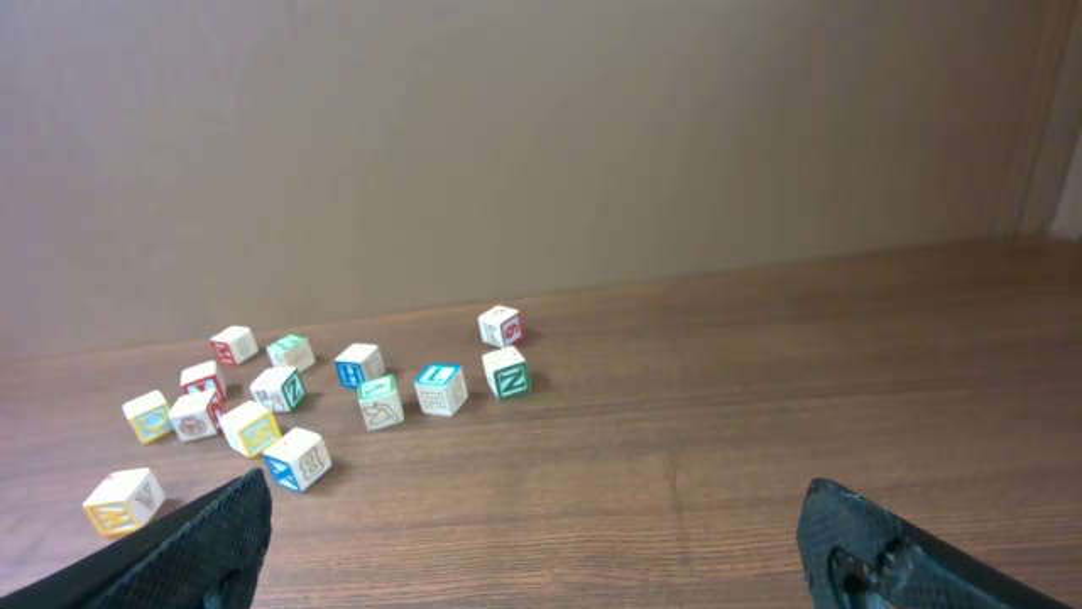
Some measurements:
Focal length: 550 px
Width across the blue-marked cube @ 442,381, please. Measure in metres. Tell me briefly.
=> Just about 0.039 metres.
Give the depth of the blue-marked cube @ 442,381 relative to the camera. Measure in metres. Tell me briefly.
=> Around 0.439 metres.
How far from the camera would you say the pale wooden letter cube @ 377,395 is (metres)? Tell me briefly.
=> I'd say 0.440 metres.
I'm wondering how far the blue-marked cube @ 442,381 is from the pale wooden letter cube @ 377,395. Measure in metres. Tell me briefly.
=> I'd say 0.053 metres.
